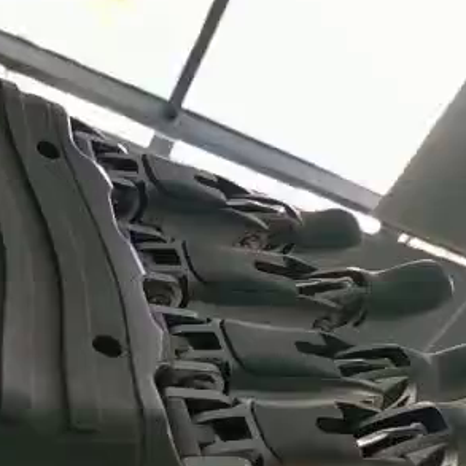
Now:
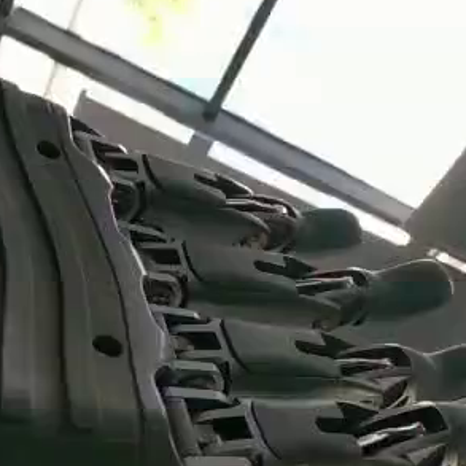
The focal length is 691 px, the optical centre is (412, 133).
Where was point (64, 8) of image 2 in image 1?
[11, 13]
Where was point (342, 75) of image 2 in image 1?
[302, 66]
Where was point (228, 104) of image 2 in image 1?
[188, 103]
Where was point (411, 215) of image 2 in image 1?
[379, 202]
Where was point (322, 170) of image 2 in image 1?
[289, 165]
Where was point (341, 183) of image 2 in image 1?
[308, 175]
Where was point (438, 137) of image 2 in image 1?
[401, 123]
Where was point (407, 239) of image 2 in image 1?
[378, 226]
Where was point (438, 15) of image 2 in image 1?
[394, 1]
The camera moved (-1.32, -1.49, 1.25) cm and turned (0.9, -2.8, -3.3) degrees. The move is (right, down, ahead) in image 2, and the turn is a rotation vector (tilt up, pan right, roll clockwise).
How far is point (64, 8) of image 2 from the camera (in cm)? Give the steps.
In image 1: (11, 13)
Lens distortion: small
Corrected for the turn = (11, 13) rotated by (-0.9, 2.8, 3.3) degrees = (63, 6)
Parallax in y = 6 - 8 = -2 px, too small to triangulate
Depth ≈ 345.8 cm
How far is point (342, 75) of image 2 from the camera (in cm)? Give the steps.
In image 1: (302, 66)
Lens distortion: small
Corrected for the turn = (302, 66) rotated by (-0.9, 2.8, 3.3) degrees = (340, 72)
Parallax in y = 72 - 75 = -3 px, too small to triangulate
Depth ≈ 363.5 cm
